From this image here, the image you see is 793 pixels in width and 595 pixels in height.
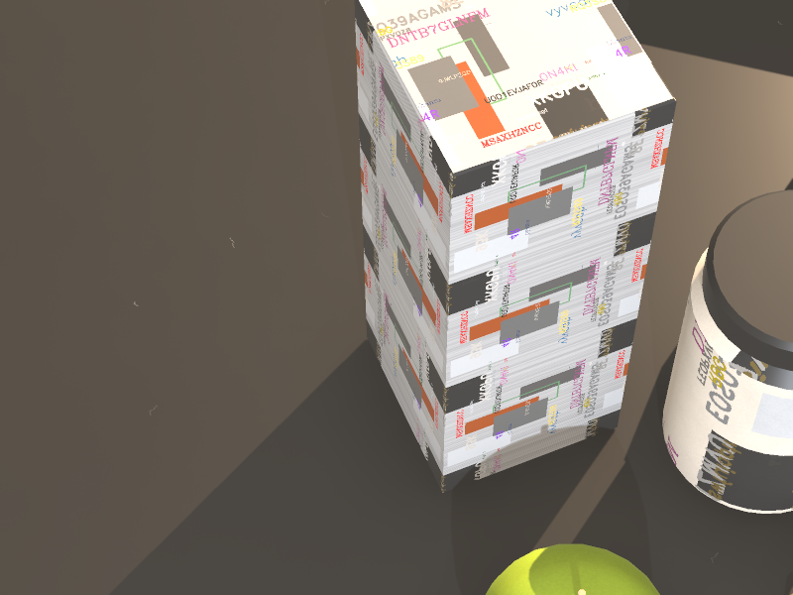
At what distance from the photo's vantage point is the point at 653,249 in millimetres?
758

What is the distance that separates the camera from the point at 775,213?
0.629m

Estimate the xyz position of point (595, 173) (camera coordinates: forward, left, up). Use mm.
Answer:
(566, -59, 37)

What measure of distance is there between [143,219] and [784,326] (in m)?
0.282

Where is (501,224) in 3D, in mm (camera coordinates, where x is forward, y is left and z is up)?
(568, -31, 22)

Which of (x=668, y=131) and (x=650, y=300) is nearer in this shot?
(x=668, y=131)

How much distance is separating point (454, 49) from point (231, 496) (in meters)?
0.214

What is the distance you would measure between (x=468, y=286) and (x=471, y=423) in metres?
0.089

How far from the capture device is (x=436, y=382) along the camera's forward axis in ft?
2.116

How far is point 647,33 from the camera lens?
0.821 meters

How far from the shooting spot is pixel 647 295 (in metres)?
0.746

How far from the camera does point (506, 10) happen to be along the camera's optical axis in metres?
0.572

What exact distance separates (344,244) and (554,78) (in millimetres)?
219

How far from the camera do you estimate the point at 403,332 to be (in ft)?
2.193

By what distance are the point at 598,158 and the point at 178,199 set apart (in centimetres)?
26.0

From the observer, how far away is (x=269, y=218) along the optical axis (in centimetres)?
76.8

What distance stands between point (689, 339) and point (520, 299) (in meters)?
0.070

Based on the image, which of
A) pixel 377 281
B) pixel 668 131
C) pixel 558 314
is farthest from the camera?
pixel 377 281

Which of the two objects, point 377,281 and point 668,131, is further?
point 377,281

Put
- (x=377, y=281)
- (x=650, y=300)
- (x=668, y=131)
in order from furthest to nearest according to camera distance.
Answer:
(x=650, y=300), (x=377, y=281), (x=668, y=131)

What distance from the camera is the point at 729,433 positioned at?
650 millimetres

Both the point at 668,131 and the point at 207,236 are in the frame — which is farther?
the point at 207,236

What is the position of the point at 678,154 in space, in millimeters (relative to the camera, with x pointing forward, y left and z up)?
(785, -117, 59)
